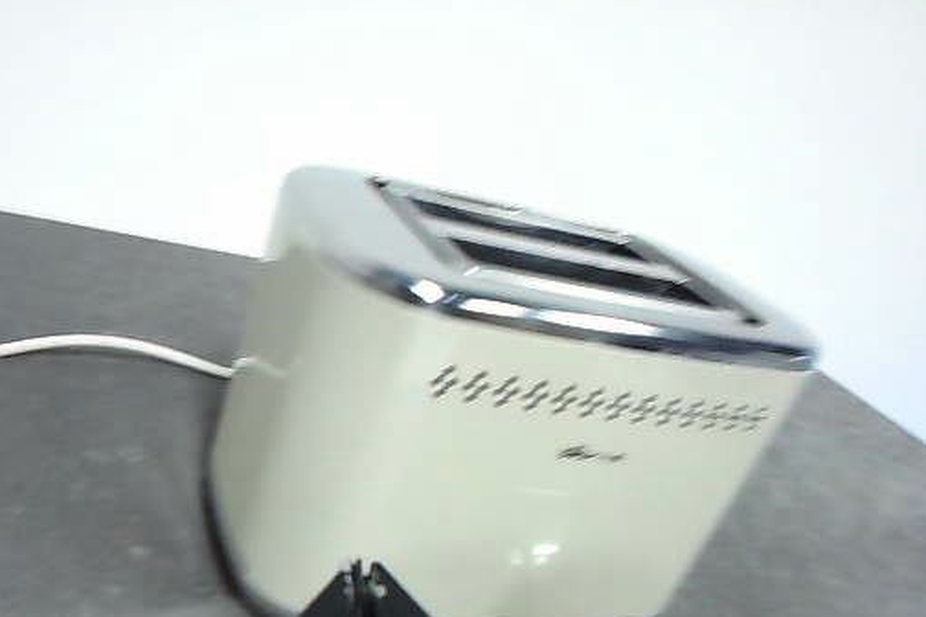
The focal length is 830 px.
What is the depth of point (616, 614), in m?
0.42
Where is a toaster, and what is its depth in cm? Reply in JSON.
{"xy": [515, 404], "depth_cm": 32.1}
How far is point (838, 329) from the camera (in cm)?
103.6
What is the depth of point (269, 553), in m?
0.36
